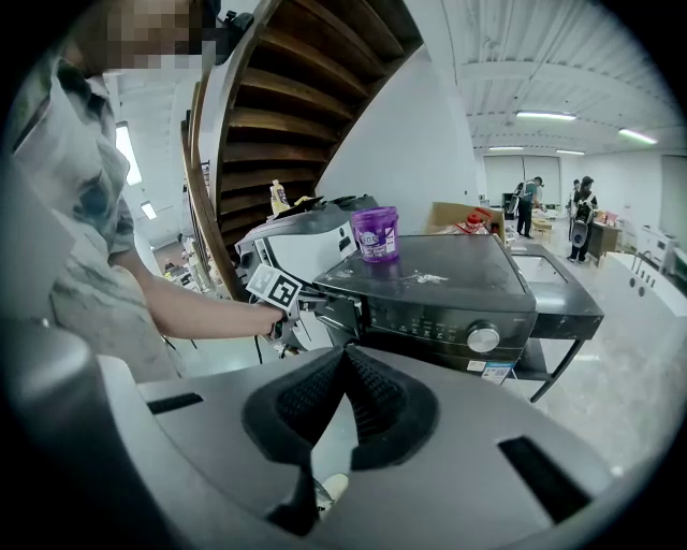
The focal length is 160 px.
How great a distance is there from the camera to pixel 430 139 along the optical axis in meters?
1.170

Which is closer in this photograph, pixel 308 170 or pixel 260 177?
pixel 260 177

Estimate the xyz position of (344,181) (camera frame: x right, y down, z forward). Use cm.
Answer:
(-1.1, -107.7, 177.3)

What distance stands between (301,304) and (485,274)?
1.559 feet

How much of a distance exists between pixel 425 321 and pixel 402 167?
1632mm

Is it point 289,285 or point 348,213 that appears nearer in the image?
point 289,285

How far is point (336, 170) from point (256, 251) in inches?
58.54

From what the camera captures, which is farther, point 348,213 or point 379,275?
point 348,213

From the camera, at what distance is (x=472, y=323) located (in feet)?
0.874

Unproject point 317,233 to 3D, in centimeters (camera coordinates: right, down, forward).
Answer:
(-13.3, -18.2, 75.6)

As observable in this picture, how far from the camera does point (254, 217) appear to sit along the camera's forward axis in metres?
1.744

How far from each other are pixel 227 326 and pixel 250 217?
1842mm

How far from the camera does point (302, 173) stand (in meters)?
1.777

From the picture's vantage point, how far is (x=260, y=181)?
1396 mm

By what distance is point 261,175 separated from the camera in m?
1.389

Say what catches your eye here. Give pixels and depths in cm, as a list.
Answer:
- dark washing machine [463, 312]: 27.1 cm

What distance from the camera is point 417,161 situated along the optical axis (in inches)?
52.06

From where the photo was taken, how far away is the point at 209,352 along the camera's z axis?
1.473 meters
